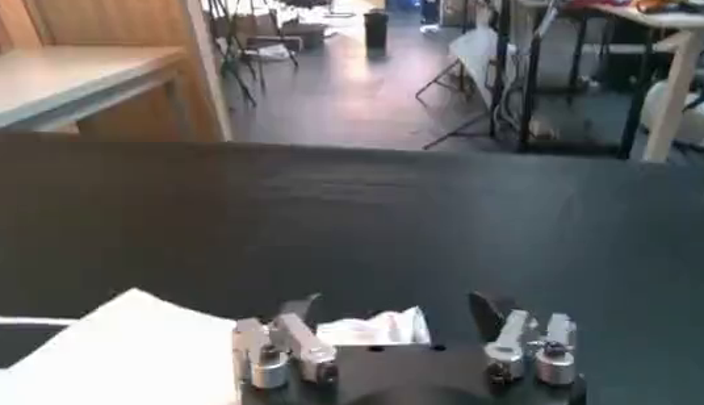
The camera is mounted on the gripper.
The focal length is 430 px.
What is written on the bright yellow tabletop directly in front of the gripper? The tabletop directly in front of the gripper is black rather than bright yellow, and no writing is visible on it.
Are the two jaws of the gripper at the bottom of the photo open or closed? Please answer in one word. Open
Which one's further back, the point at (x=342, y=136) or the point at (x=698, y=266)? the point at (x=342, y=136)
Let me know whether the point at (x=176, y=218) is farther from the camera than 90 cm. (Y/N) N
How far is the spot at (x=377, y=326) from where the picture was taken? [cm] 24.7 cm
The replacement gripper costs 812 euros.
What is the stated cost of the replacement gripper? The stated cost of the replacement gripper is 812 euros.
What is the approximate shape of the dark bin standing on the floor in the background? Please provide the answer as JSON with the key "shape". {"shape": "cylindrical"}
